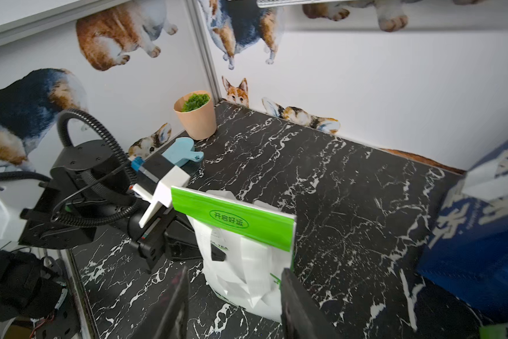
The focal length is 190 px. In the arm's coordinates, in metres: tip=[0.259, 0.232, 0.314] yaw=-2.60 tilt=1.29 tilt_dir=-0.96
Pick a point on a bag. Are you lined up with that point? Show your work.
Bag: at (252, 232)
Spot straight below the gripper: below the picture
Offset right in the picture ≈ 0.003 m
Offset up in the picture ≈ 0.045 m
Picture right, in the arm's axes = (cos(yaw), sin(yaw)) = (cos(-2.60), sin(-2.60)) = (-0.857, -0.516)
Picture up, in the arm's axes = (-sin(yaw), cos(yaw)) = (0.516, -0.857)
Move = offset right × picture right + offset up × picture up = 0.003 × (-0.857, -0.516) + 0.045 × (0.516, -0.857) = (0.021, -0.040) m
New position = tip + move = (0.259, 0.232) + (0.021, -0.040) = (0.280, 0.192) m
Distance to move = √(0.021² + (-0.040)²) = 0.045 m
Lined up (within 0.02 m)? 0.045 ≥ 0.02, so no
